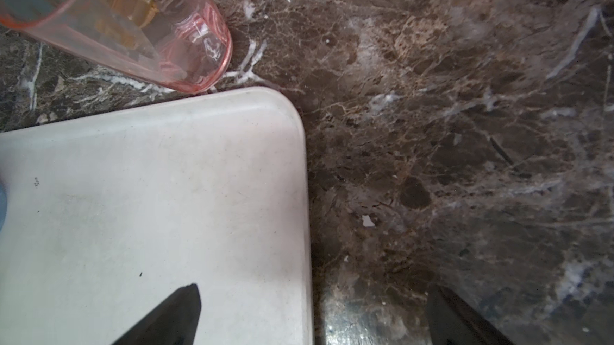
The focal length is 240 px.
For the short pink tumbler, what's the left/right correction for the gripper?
Left 8.3 cm.
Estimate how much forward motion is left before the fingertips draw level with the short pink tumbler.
About 5.6 cm.
